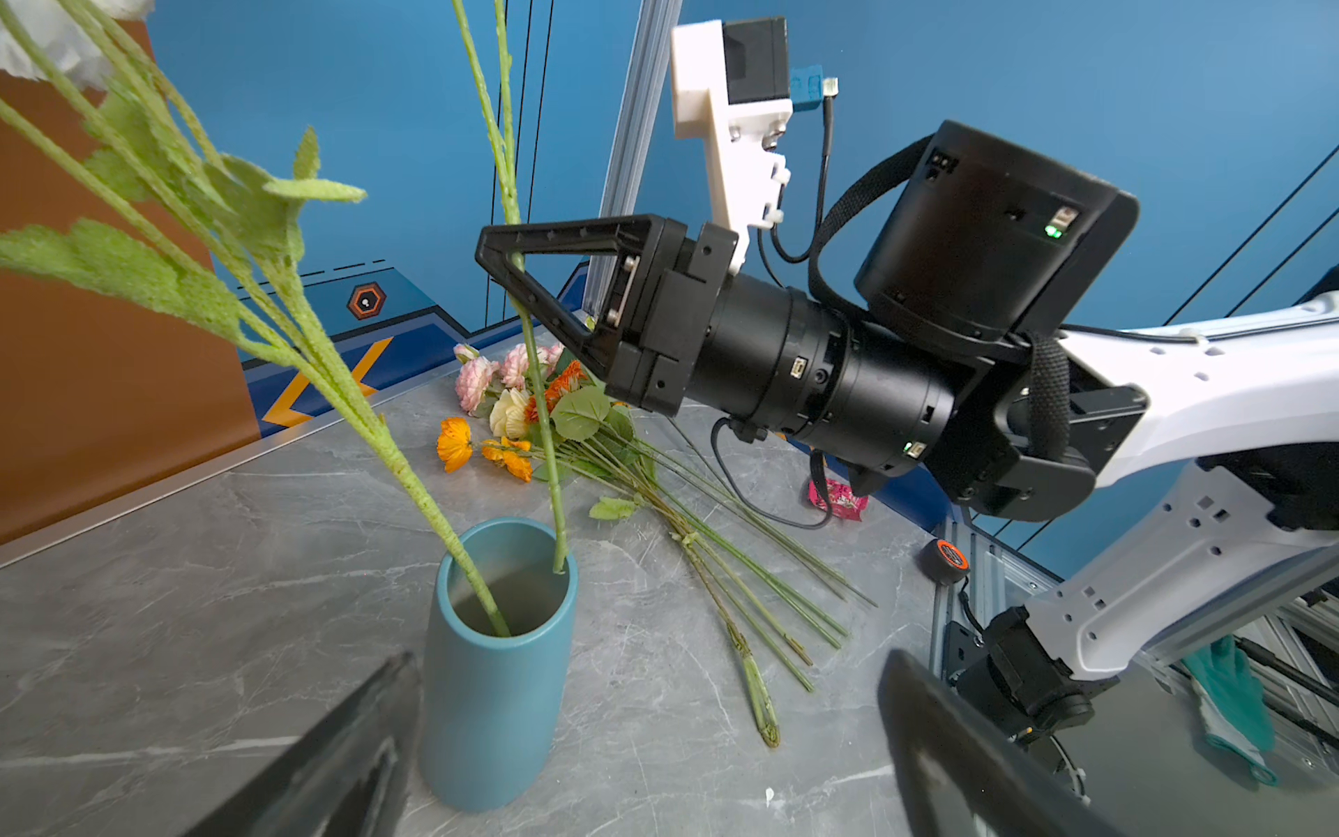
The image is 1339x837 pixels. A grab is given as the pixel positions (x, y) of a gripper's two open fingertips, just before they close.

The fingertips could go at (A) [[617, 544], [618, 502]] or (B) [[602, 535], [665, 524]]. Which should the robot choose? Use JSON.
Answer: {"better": "A", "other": "slips"}

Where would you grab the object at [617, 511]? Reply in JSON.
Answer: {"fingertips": [[580, 522], [646, 516]]}

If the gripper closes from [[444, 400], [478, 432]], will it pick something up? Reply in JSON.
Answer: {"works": false, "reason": "misses"}

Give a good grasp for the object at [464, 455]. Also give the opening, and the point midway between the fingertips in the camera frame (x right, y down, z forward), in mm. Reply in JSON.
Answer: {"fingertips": [[436, 431], [472, 467]], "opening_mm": 67, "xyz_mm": [-227, 42, 538]}

